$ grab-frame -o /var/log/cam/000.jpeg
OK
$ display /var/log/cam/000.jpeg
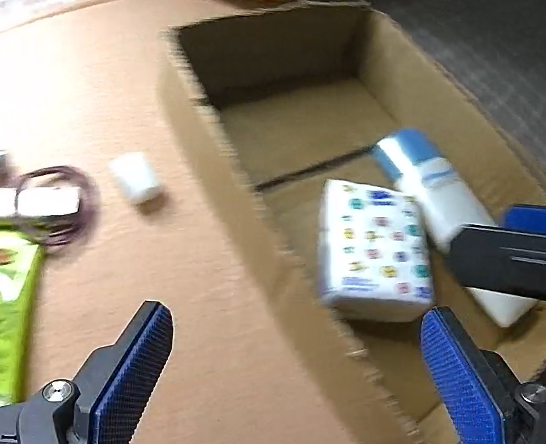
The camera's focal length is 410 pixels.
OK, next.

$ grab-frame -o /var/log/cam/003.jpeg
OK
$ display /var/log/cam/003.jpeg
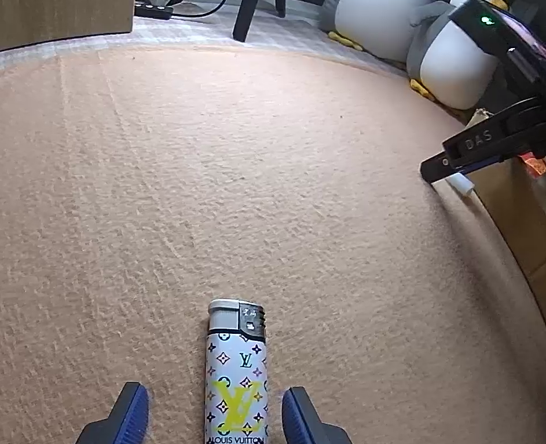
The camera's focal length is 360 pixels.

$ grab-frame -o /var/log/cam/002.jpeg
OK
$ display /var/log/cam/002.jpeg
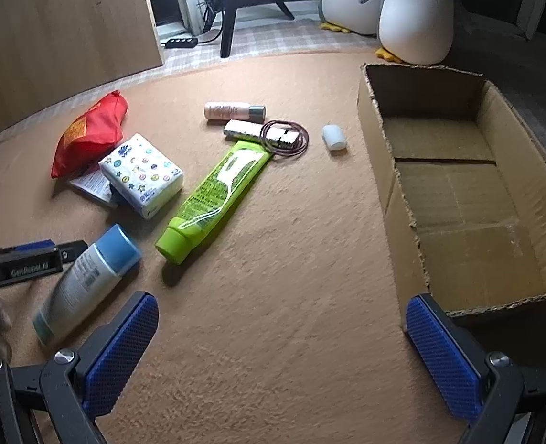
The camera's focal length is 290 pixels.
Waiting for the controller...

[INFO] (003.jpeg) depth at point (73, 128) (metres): 0.189
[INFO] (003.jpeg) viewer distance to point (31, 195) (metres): 0.149
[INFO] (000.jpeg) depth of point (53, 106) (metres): 0.247
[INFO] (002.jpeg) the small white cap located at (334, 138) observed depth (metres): 0.290
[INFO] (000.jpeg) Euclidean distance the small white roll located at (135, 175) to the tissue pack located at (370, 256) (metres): 0.137
